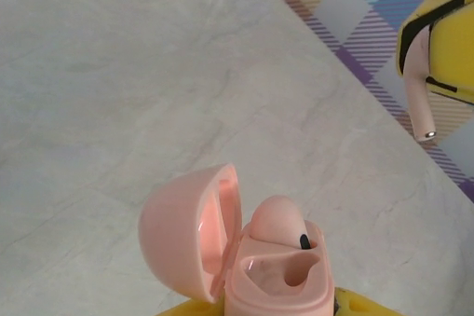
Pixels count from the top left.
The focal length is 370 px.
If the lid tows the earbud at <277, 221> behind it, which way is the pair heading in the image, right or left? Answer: left
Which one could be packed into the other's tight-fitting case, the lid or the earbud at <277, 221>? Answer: the earbud
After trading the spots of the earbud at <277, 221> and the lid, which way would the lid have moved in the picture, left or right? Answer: right
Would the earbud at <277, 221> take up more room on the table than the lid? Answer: no
